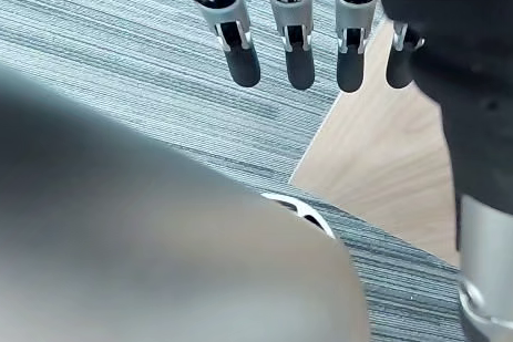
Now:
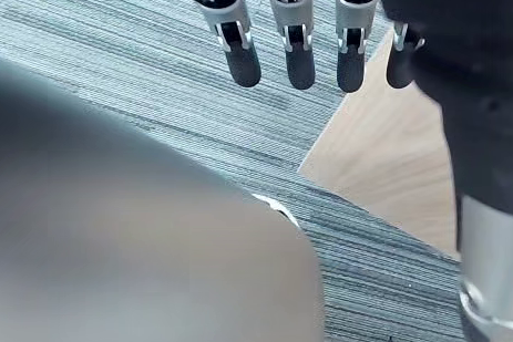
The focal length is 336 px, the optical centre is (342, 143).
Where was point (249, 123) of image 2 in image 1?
[237, 134]
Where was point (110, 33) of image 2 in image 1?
[88, 45]
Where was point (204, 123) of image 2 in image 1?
[189, 135]
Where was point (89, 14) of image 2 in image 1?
[66, 27]
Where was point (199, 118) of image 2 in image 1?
[184, 131]
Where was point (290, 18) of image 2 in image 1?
on the gripper
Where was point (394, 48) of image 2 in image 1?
on the gripper
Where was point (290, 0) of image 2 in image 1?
on the gripper
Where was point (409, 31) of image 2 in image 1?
on the gripper
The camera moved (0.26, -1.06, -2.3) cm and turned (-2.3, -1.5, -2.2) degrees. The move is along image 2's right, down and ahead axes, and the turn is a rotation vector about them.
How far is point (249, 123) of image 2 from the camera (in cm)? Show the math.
In image 1: (237, 134)
Lens distortion: small
Without the rotation = (237, 134) rotated by (2.3, 1.5, 2.2) degrees = (247, 117)
Shift in y = 117 - 123 = -6 px, too small to triangulate
Estimated depth ≈ 64.5 cm
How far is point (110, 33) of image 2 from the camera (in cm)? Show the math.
In image 1: (88, 45)
Lens distortion: small
Without the rotation = (88, 45) rotated by (2.3, 1.5, 2.2) degrees = (103, 23)
Shift in y = 23 - 33 = -10 px
Pixels from centre = 23 - 143 = -120 px
Depth = (focal length * move down - pixels from centre * move ahead) / shift = (336 * (-1.06) - (-120) * (-2.3)) / (-10) = (-356.16 - 276) / (-10) = -632.16 / (-10) = 63.2 cm
